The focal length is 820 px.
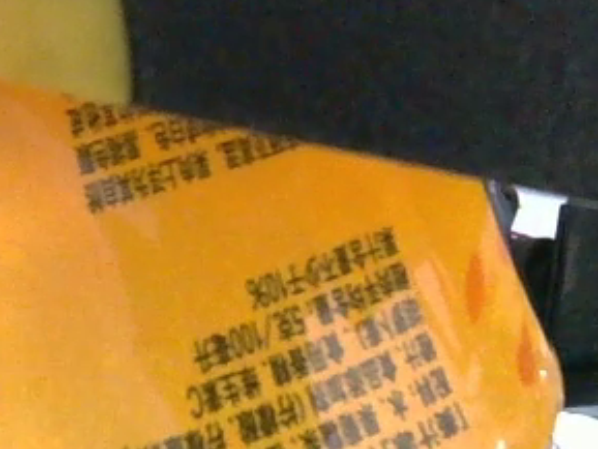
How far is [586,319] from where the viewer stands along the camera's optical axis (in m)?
0.29

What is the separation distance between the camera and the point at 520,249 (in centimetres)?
34.7

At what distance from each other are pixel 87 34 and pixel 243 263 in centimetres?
2.7

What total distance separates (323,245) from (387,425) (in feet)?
0.05

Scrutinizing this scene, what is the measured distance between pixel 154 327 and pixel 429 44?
3.3 centimetres

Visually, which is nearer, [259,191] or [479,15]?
[479,15]

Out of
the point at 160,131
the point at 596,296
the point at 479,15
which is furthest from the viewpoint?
the point at 596,296

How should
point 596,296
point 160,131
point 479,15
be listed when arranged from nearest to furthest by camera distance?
point 479,15, point 160,131, point 596,296

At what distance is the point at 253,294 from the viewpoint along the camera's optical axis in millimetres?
58

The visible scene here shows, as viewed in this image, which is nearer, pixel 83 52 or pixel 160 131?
pixel 83 52

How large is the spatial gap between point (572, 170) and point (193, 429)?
3.5 centimetres

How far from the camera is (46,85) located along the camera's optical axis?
0.04 m

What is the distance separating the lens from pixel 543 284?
328 mm

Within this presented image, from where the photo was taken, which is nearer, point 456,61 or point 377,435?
point 456,61

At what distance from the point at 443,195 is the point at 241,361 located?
0.02m

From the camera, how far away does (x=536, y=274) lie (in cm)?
33.1

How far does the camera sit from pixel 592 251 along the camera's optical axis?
0.30 meters

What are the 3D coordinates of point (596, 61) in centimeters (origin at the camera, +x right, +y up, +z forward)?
(1.2, 0.7, 3.3)

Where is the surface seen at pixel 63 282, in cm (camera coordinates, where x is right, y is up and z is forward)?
(-1.6, -0.4, 5.7)

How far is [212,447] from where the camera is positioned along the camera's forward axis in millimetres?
58

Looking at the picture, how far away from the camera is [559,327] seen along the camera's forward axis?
30.1 centimetres

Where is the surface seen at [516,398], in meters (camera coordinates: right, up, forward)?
(0.018, -0.014, 0.067)

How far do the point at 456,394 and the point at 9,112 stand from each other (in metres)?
0.04
